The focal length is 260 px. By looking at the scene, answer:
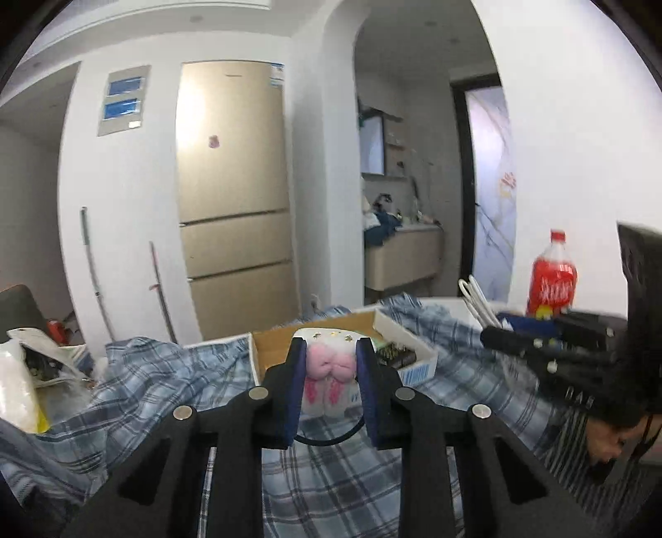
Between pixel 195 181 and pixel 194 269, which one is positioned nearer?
pixel 195 181

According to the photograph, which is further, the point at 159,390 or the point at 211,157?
the point at 211,157

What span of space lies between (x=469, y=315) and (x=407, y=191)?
1.984 m

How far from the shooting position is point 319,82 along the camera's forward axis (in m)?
1.192

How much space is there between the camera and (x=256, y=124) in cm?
99.9

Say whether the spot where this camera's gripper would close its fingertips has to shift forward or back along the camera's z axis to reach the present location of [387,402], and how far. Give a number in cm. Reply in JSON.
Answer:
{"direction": "back", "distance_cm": 5.4}

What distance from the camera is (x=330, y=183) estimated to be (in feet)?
4.470

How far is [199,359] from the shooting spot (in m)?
0.387

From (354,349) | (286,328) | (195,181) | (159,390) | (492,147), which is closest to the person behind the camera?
(354,349)

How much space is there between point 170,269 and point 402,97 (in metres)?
2.542

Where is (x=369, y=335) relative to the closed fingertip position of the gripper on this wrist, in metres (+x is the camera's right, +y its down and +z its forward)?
(0.072, 0.072, 0.337)

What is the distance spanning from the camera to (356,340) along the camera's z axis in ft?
0.428

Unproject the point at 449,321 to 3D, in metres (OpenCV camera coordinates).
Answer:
(0.212, 0.076, 0.418)

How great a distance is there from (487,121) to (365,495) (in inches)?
91.68

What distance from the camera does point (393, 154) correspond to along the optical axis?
206.2 cm

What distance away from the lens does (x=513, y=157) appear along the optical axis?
4.604 ft

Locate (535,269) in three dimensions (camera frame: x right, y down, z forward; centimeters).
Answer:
(35.1, -1.6, 33.2)

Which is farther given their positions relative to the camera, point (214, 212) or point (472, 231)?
point (472, 231)

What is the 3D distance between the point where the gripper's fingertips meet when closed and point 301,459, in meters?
0.173

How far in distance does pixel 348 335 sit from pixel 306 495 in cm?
17.3

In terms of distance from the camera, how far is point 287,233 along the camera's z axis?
1219 mm

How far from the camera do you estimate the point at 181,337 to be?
58.37 inches

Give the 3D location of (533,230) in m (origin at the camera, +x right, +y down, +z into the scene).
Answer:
(0.529, -0.127, 0.501)

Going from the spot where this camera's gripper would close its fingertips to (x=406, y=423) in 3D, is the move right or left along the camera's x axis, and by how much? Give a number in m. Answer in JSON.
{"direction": "right", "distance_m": 0.023}

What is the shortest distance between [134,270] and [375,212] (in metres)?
1.622

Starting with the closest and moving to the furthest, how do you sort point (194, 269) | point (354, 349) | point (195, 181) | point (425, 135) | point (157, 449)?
point (157, 449), point (354, 349), point (195, 181), point (194, 269), point (425, 135)

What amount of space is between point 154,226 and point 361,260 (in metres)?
1.330
